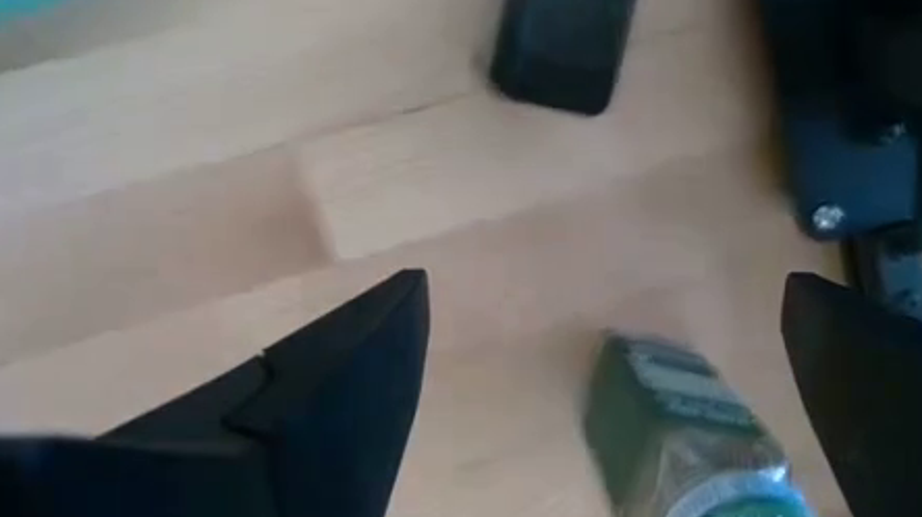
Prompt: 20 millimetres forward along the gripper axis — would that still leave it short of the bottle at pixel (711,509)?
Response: Yep

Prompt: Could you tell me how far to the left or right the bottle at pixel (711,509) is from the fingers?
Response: Right by 3.0 centimetres

